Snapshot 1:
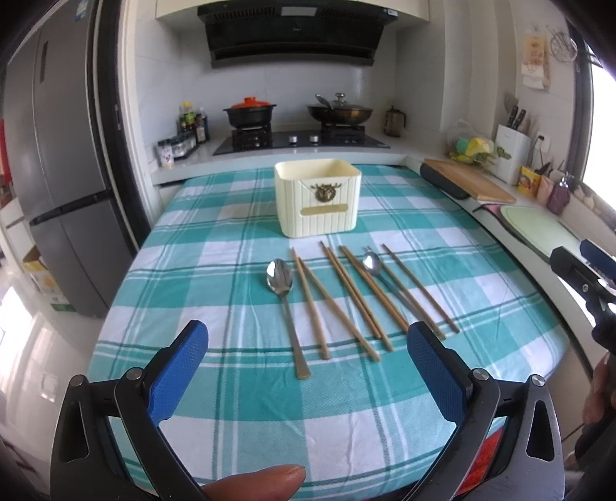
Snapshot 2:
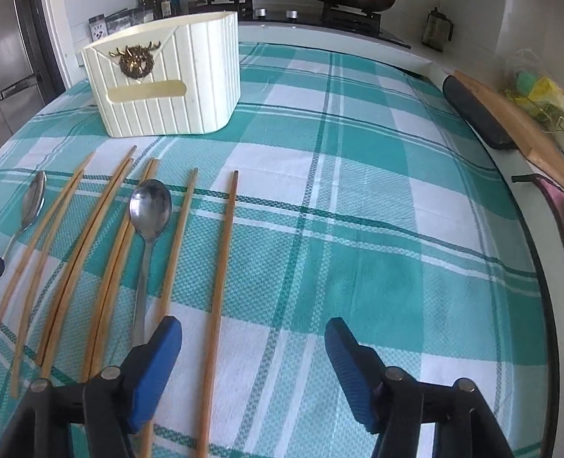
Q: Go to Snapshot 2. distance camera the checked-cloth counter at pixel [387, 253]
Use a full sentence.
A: The checked-cloth counter at pixel [387, 253] is at a depth of 0.187m.
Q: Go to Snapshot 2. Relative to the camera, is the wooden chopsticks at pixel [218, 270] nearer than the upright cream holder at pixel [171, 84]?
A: Yes
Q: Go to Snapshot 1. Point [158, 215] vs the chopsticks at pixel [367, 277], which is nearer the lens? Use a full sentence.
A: Between point [158, 215] and the chopsticks at pixel [367, 277], the one closer to the camera is the chopsticks at pixel [367, 277].
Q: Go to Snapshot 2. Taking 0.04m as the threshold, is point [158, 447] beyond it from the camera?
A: Yes
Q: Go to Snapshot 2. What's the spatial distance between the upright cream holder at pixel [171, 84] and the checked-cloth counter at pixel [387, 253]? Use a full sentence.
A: The distance of the upright cream holder at pixel [171, 84] from the checked-cloth counter at pixel [387, 253] is about 0.245m.
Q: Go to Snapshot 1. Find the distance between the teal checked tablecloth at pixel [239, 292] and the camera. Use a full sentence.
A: The image puts the teal checked tablecloth at pixel [239, 292] at a depth of 0.366m.
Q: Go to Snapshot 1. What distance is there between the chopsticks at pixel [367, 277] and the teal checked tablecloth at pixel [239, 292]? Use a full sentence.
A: The segment joining the chopsticks at pixel [367, 277] and the teal checked tablecloth at pixel [239, 292] has a length of 0.212m.
